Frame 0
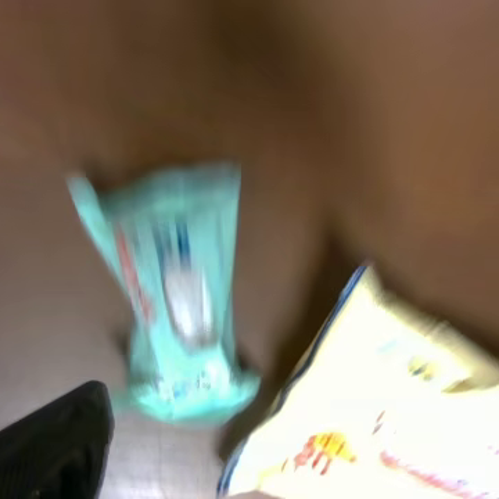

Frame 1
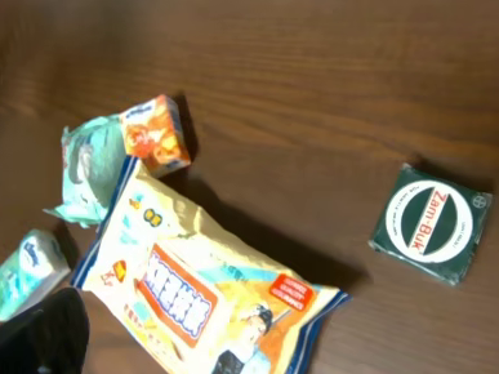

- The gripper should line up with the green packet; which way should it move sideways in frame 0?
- left
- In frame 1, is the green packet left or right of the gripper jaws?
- right
